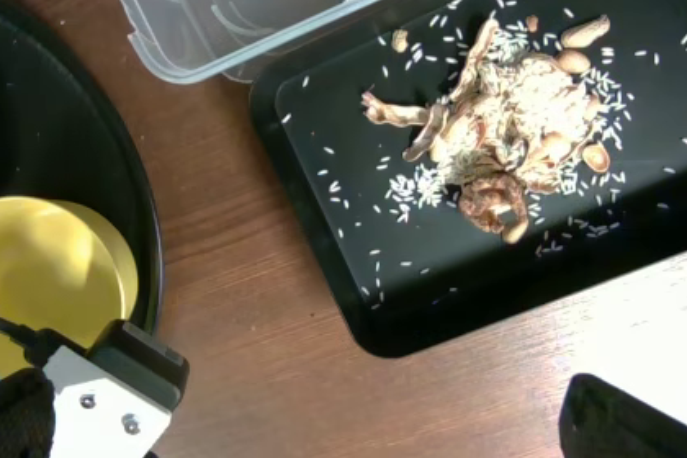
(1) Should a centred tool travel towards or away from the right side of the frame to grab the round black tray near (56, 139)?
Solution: away from
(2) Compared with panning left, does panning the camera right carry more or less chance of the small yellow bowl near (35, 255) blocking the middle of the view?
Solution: less
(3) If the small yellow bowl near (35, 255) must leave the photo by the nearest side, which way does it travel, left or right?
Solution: left
